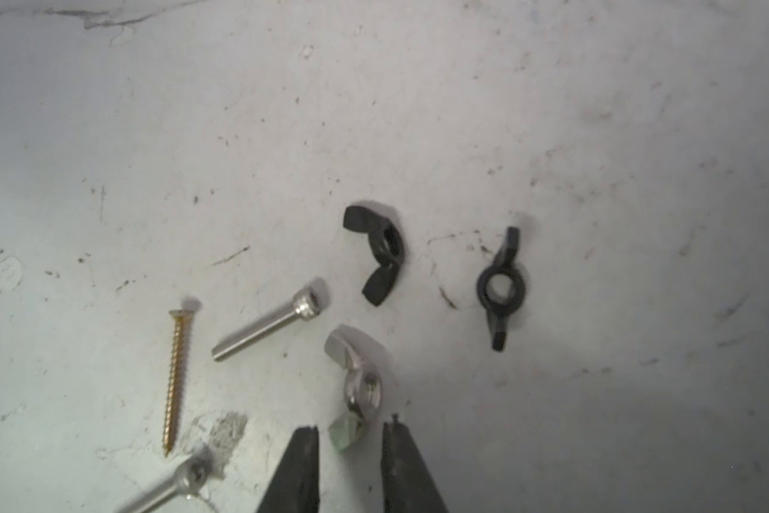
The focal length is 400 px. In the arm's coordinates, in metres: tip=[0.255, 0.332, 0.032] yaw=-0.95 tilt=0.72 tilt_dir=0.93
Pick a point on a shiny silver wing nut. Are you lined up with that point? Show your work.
Shiny silver wing nut: pixel (356, 375)
Going straight down, the gripper lands at: (352, 432)
Offset right in the picture ≈ 0.002 m
Offset up in the picture ≈ 0.012 m
Picture right, in the arm's axes = (cos(yaw), sin(yaw)) = (cos(-0.95), sin(-0.95)) = (0.582, -0.813)
Picture up, in the arm's axes = (-sin(yaw), cos(yaw)) = (0.813, 0.582)
Move = offset right × picture right + offset up × picture up = 0.002 × (0.582, -0.813) + 0.012 × (0.813, 0.582) = (0.011, 0.005) m
Goal = tip + move = (0.255, 0.332) + (0.011, 0.005) = (0.266, 0.337) m
Length of the move = √(0.011² + 0.005²) = 0.012 m
Lined up (within 0.02 m)? 0.012 < 0.02, so yes
